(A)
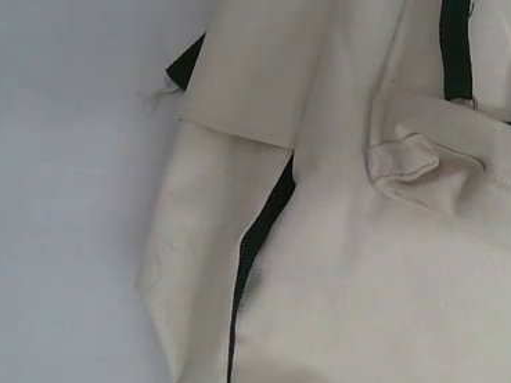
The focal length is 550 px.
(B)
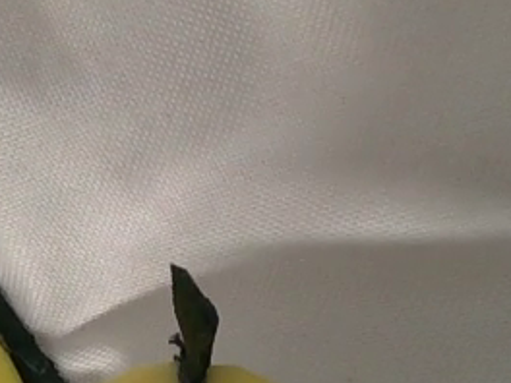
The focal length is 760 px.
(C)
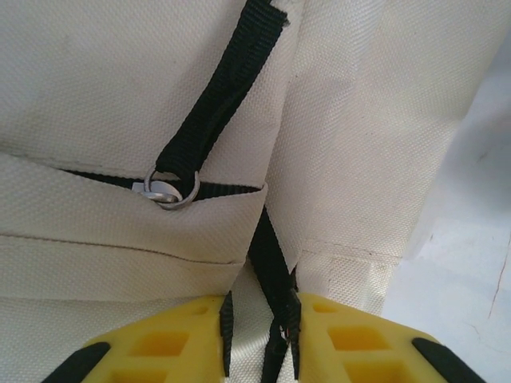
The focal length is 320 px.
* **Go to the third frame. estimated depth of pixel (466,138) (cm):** 13.6
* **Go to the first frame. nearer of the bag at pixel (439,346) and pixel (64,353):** bag at pixel (439,346)
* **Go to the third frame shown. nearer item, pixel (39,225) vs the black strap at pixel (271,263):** pixel (39,225)
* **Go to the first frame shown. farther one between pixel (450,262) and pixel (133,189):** pixel (133,189)
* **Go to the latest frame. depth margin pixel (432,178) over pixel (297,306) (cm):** 3.6
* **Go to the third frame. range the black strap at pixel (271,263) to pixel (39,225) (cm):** 5.9
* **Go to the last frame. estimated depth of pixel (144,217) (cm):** 7.5
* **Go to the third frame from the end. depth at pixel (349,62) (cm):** 21.5
